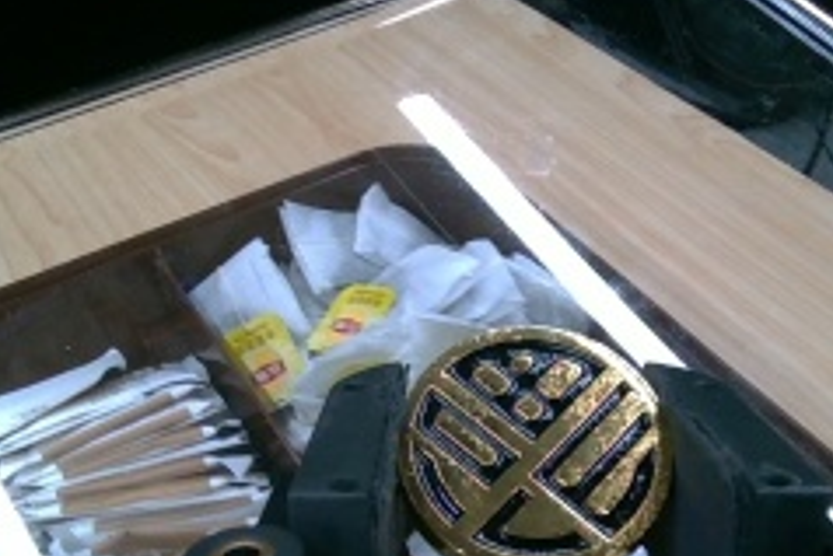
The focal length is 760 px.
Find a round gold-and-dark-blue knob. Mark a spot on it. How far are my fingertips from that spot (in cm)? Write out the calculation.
Where the fingertips would meet: pixel (517, 411), depth ≈ 11.2 cm
Round gold-and-dark-blue knob: pixel (530, 456), depth ≈ 7.7 cm
Ahead = object depth − fingertip depth = 7.7 − 11.2 = -3.5 cm
Right of the fingertips ≈ -0.1 cm
Down from the fingertips ≈ 0.3 cm
Distance = √(ahead² + right² + down²) = √((-3.5)² + (-0.1)² + 0.3²) = 3.5 cm
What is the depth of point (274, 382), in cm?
27.2
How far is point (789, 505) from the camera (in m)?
0.066
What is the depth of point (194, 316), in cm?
26.6
